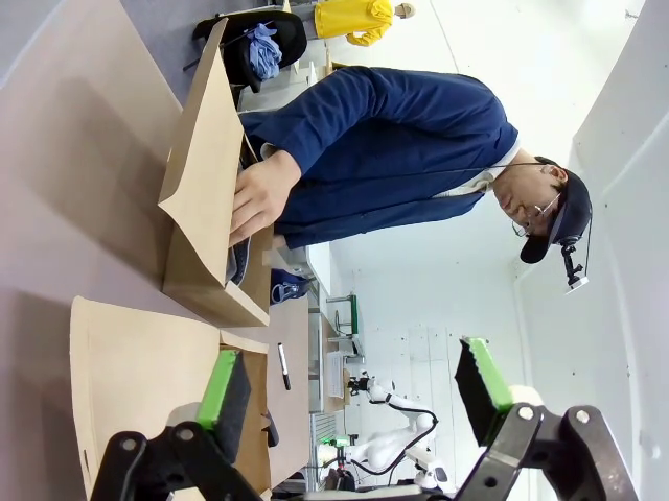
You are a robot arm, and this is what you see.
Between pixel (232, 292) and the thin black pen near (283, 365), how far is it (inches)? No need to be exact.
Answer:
Looks like 21 inches.
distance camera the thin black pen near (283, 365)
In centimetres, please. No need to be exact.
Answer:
I'd estimate 93 centimetres.
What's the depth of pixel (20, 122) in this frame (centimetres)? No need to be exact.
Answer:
21 centimetres from the camera.
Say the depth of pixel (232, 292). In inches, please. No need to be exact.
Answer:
17 inches.
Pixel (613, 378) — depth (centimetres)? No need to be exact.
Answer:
219 centimetres.
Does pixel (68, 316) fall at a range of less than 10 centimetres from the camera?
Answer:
No.
